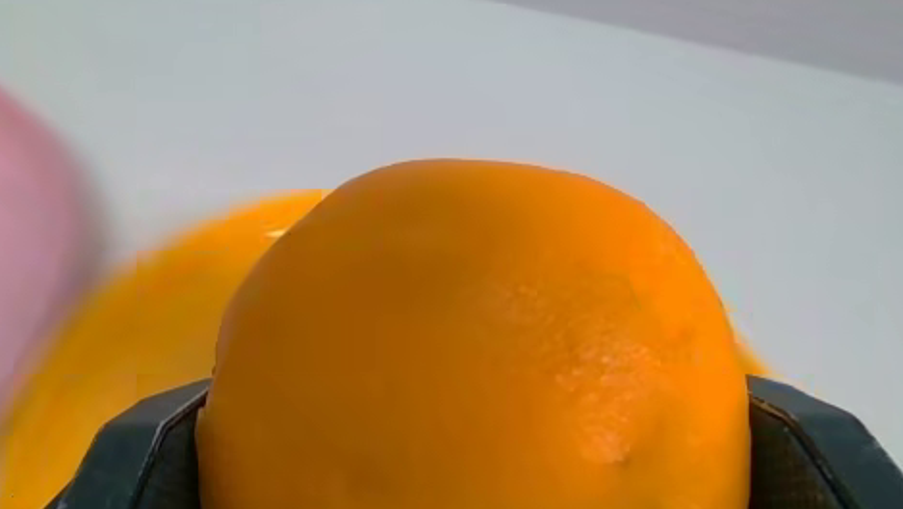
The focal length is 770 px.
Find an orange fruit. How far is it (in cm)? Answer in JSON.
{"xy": [474, 440], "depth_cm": 6.8}
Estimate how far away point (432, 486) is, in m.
0.067
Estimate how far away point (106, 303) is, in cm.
21.1
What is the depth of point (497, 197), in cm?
8.0
